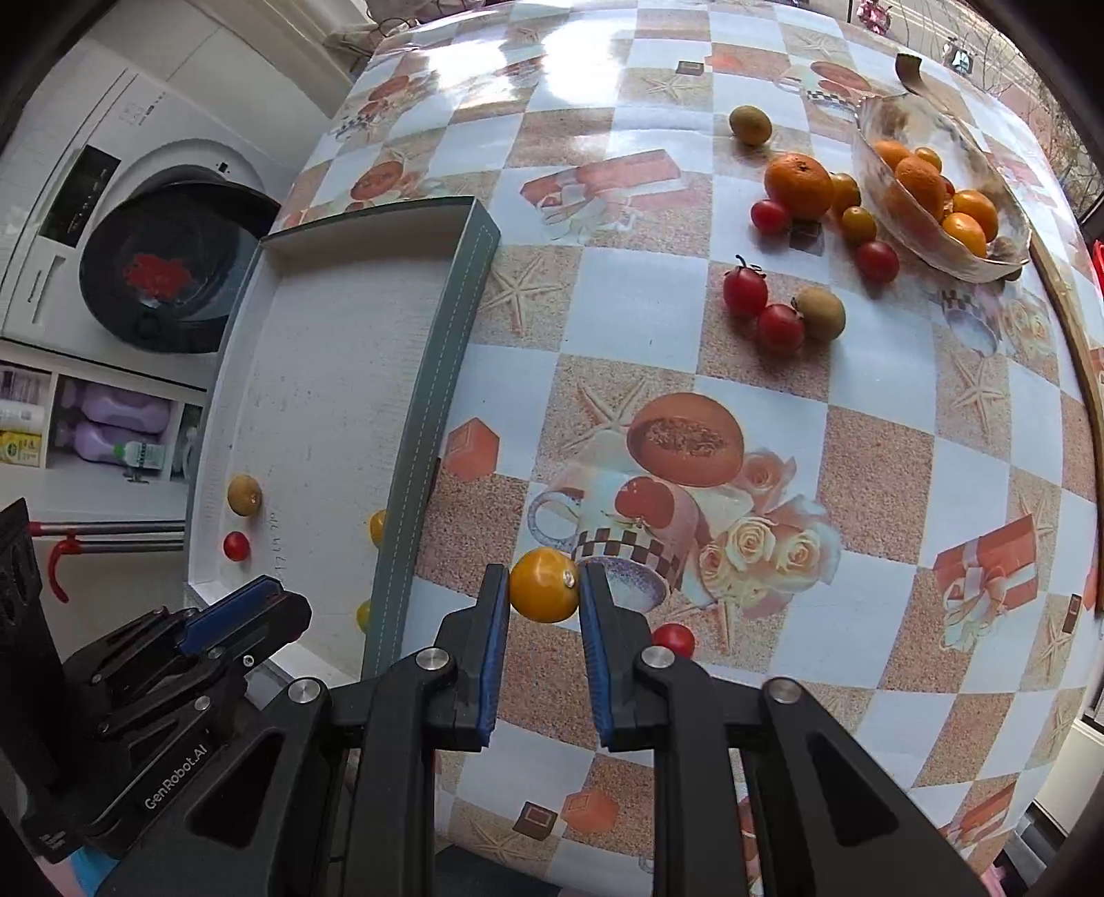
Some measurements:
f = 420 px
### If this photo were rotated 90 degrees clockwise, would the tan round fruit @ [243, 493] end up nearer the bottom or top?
Top

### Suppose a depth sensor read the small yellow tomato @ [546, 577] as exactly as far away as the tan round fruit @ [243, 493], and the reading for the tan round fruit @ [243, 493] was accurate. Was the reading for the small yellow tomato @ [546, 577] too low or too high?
Too high

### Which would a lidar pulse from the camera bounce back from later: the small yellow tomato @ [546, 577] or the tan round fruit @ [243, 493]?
The tan round fruit

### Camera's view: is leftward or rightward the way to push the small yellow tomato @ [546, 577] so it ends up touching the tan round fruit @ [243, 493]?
Leftward

